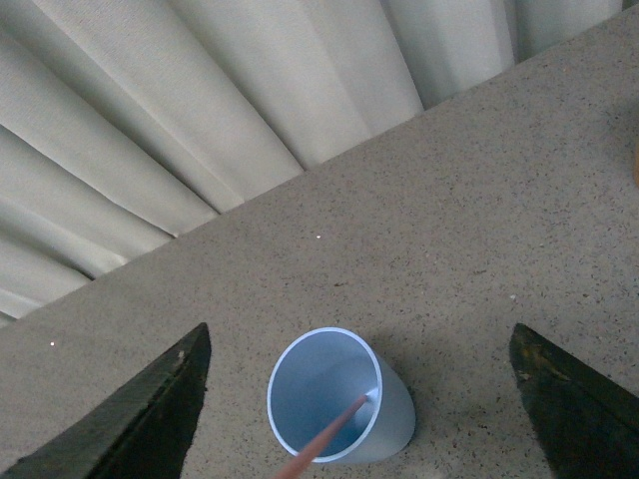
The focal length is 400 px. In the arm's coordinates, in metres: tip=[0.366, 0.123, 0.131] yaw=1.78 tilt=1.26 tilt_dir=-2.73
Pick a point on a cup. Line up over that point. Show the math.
Cup: at (329, 366)
Spot straight below the gripper: (517, 469)
Error right in the image ≈ -0.099 m
Error up in the image ≈ 0.066 m
Image right, in the arm's axes = (cos(yaw), sin(yaw)) = (cos(1.78), sin(1.78)) = (-0.208, 0.978)
Image up, in the arm's axes = (-sin(yaw), cos(yaw)) = (-0.978, -0.208)
Move = error right × image right + error up × image up = -0.099 × (-0.208, 0.978) + 0.066 × (-0.978, -0.208) = (-0.044, -0.111) m
Goal = tip + move = (0.366, 0.123) + (-0.044, -0.111) = (0.322, 0.012) m
Length of the move = √((-0.044)² + (-0.111)²) = 0.119 m
Lined up before moving (within 0.02 m)? 0.119 ≥ 0.02, so no
